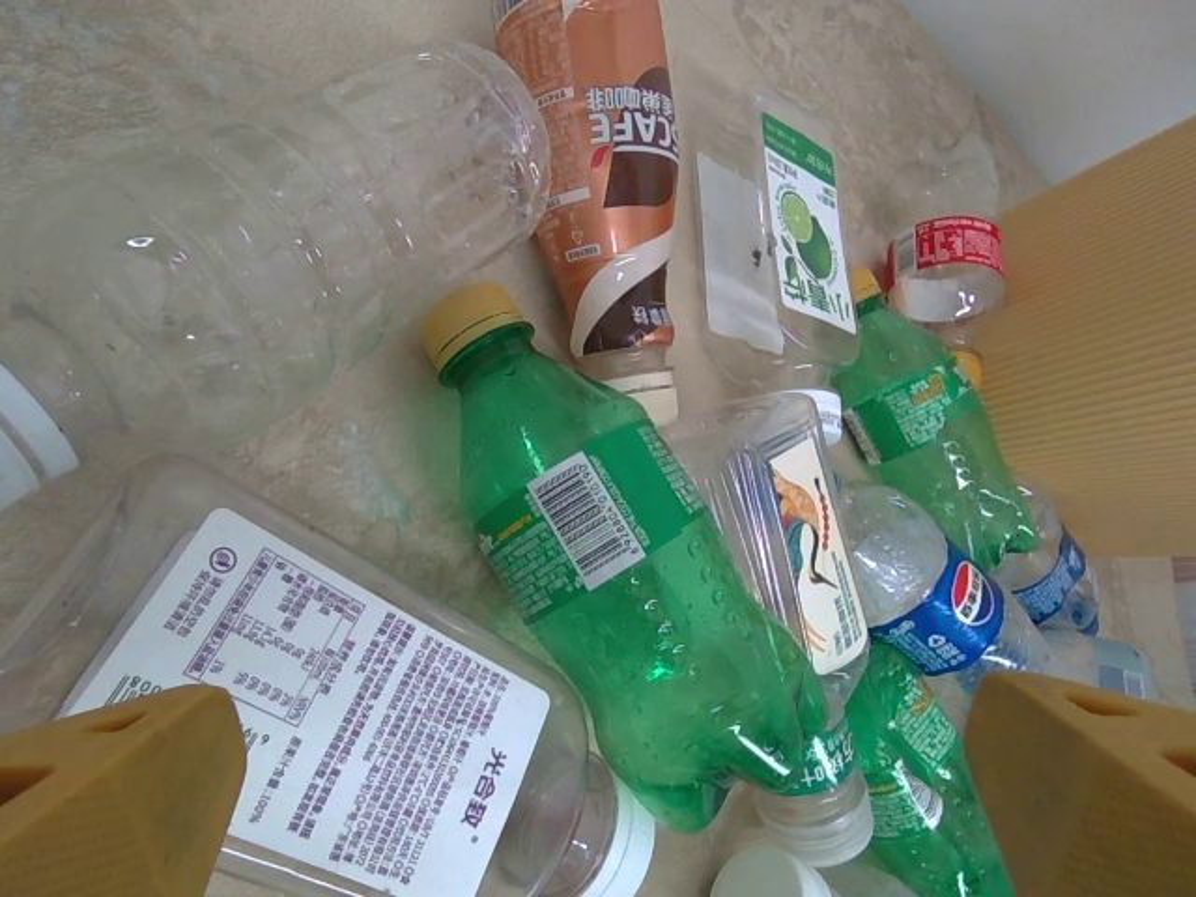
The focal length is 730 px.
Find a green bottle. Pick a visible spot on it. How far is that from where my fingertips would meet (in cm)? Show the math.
Where the fingertips would meet: pixel (596, 709), depth ≈ 9.4 cm
Green bottle: pixel (617, 582), depth ≈ 18.1 cm
Ahead = object depth - fingertip depth = 18.1 - 9.4 = 8.7 cm
Right of the fingertips ≈ 0.6 cm
Down from the fingertips ≈ 0.0 cm
Total distance = √(ahead² + right² + down²) = √(8.7² + 0.6² + 0.0²) = 8.7 cm
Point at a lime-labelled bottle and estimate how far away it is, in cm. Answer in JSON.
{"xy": [795, 225], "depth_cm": 31.1}
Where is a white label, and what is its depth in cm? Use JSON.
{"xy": [320, 675], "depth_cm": 15.2}
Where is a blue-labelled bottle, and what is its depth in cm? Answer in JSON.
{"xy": [925, 598], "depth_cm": 29.6}
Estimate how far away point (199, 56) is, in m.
0.204
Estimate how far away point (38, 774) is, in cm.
7.0
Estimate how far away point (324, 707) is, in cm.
15.1
